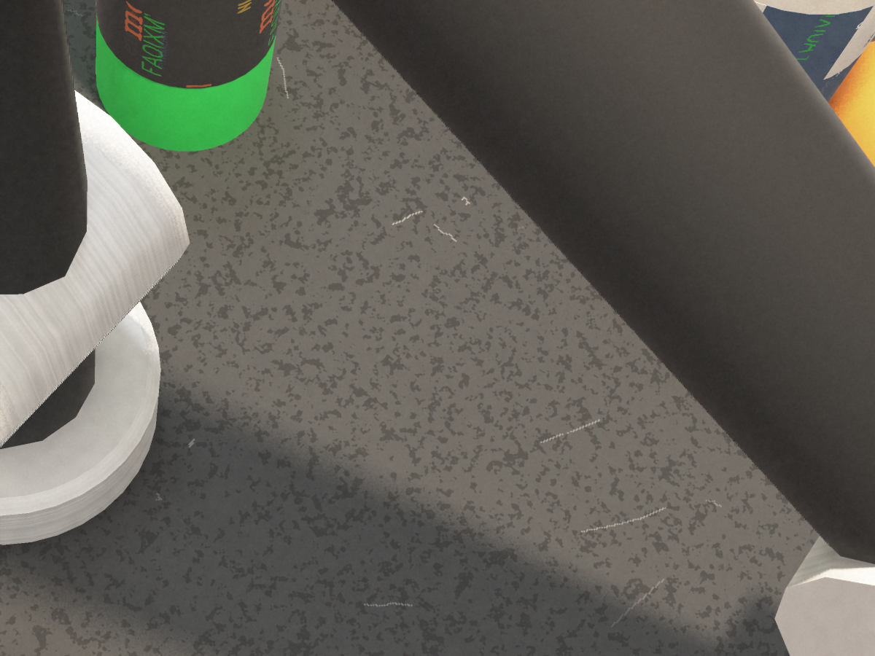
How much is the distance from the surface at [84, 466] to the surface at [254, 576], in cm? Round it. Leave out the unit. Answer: 7
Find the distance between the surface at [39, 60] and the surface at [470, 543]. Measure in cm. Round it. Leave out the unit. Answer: 25
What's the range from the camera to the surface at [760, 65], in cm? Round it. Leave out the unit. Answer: 29
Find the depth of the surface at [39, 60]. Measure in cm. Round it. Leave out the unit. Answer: 37
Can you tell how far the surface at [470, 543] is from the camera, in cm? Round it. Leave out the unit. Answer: 56
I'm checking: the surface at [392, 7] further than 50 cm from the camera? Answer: No.
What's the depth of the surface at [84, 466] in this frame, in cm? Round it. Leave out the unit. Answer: 51
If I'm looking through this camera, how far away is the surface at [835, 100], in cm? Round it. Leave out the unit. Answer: 60
